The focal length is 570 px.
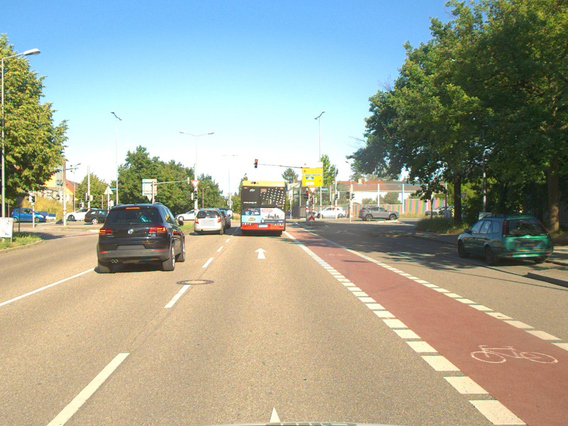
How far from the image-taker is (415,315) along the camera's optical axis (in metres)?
8.57

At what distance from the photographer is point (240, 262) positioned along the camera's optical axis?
54.9ft

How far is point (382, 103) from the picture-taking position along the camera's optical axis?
36861mm

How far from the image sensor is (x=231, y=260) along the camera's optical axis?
17292 mm

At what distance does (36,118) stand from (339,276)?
68.9 ft

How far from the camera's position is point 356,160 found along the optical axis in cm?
3724

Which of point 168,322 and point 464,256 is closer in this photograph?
point 168,322

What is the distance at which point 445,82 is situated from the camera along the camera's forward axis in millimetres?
22407

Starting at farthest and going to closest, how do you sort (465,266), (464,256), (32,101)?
1. (32,101)
2. (464,256)
3. (465,266)

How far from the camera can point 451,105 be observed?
2111 cm

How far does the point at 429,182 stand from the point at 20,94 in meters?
26.6

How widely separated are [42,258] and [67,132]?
1175 centimetres

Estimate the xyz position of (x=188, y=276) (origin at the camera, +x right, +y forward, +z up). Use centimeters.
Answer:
(-218, 1315, -139)

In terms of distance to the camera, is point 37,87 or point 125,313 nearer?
point 125,313

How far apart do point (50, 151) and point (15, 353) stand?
2426 centimetres

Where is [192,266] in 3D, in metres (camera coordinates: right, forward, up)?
(-2.48, 15.57, -1.39)

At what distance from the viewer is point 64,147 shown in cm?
2977

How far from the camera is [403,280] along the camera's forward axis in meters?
12.9

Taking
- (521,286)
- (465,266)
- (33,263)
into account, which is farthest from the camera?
(33,263)

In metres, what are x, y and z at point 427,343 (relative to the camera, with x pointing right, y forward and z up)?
(1.69, 6.78, -1.47)

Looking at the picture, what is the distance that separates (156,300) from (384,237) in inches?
965

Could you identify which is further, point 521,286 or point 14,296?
point 521,286

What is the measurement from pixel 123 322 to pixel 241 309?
1.83 metres
